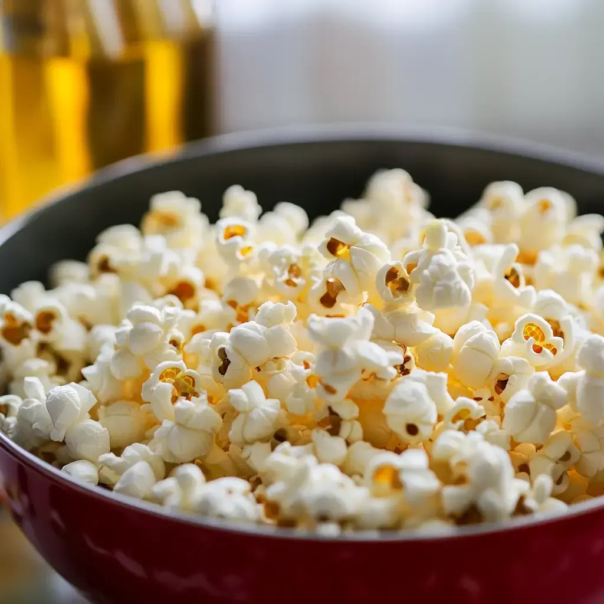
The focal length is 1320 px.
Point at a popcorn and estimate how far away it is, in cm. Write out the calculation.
Pixel: (440, 271)
Edges: (430, 222), (447, 308)
Span in pixels = √((447 - 430)² + (308 - 222)²) = 88 px
Physical span ≈ 2.9 cm
Depth = focal length × physical span / span in pixels = 1320 × 2.9 / 88 = 43.5 cm
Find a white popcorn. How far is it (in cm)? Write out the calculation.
Pixel: (478, 478)
Edges: (441, 434), (511, 514)
Span in pixels = √((511 - 441)² + (514 - 434)²) = 106 px
Physical span ≈ 3.1 cm
Depth = focal length × physical span / span in pixels = 1320 × 3.1 / 106 = 38.6 cm
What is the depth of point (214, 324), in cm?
48.7
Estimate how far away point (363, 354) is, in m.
0.411
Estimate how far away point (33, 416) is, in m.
0.449
